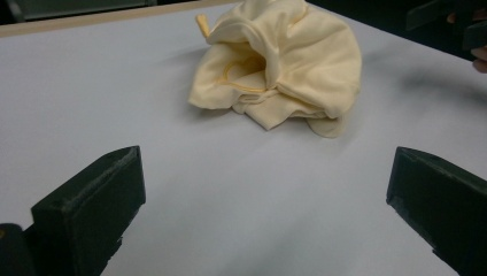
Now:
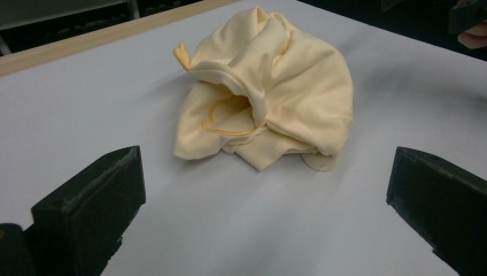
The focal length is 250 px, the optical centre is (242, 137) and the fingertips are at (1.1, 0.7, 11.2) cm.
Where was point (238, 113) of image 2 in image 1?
[251, 74]
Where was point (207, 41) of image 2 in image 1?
[227, 14]
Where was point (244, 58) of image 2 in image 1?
[263, 14]
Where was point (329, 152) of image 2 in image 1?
[335, 114]
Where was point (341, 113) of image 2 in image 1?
[349, 81]
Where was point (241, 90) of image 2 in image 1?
[258, 42]
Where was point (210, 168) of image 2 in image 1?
[221, 123]
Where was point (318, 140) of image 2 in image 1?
[325, 101]
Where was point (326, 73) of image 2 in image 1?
[337, 46]
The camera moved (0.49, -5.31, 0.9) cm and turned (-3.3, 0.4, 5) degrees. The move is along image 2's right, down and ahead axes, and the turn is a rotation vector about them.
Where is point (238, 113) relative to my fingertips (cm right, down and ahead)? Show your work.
In image 1: (251, 74)
Lens distortion: small
Without the rotation = (251, 74) rotated by (3.3, -0.4, -5) degrees = (243, 58)
Shift in y = 58 - 113 = -55 px
Pixels from centre = 58 - 137 = -79 px
Depth = (focal length · move down - pixels from centre · move ahead) / shift = (250 · (-5.31) - (-79) · 0.9) / (-55) = (-1327.5 - (-71.1)) / (-55) = -1256.4 / (-55) = 22.8 cm
Right of the camera = (x - centre x) · depth / focal length = (238 - 242) · 22.8 / 250 = -0.4 cm
Down from the camera = (y - centre y) · depth / focal length = (113 - 137) · 22.8 / 250 = -2.2 cm
Offset = (right, down, depth) - fingertips = (-0.4, -2.2, 22.8) - (1.1, 0.7, 11.2) = (-1.5, -2.9, 11.6) cm
If I closed now, would that point be between the fingertips? no
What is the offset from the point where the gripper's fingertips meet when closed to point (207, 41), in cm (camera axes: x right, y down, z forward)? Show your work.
In image 1: (227, 14)
Lens distortion: small
Without the rotation = (227, 14) rotated by (3.3, -0.4, -5) degrees = (213, -3)
Shift in y = -3 - 41 = -44 px
Pixels from centre = -3 - 137 = -140 px
Depth = (focal length · move down - pixels from centre · move ahead) / shift = (250 · (-5.31) - (-140) · 0.9) / (-44) = (-1327.5 - (-126)) / (-44) = -1201.5 / (-44) = 27.3 cm
Right of the camera = (x - centre x) · depth / focal length = (207 - 242) · 27.3 / 250 = -3.8 cm
Down from the camera = (y - centre y) · depth / focal length = (41 - 137) · 27.3 / 250 = -10.5 cm
Offset = (right, down, depth) - fingertips = (-3.8, -10.5, 27.3) - (1.1, 0.7, 11.2) = (-4.9, -11.2, 16.1) cm
If I closed now, would that point be between the fingertips? no
